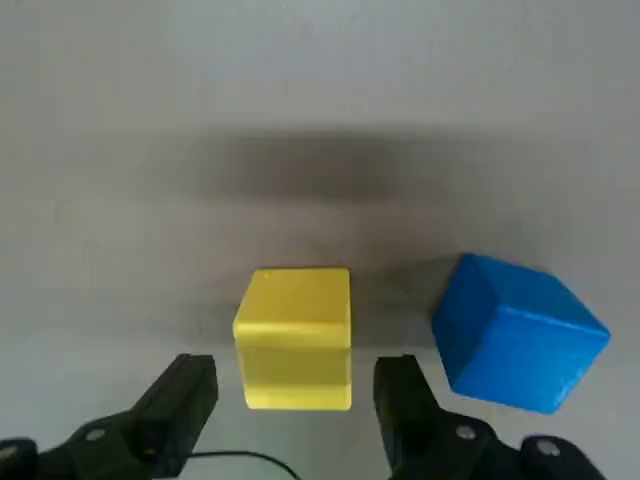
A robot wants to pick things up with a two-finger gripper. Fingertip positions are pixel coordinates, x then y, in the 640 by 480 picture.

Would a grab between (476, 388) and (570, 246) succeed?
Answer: Yes

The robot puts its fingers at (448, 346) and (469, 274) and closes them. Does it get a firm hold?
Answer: No

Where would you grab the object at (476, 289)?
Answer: [[441, 372], [517, 246]]

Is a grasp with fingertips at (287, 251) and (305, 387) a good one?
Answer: Yes

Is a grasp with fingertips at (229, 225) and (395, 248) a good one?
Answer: No

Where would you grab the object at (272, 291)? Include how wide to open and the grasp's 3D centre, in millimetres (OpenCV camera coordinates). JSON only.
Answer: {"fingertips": [[224, 311], [377, 329]], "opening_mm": 75, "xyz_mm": [-11, 37, 188]}

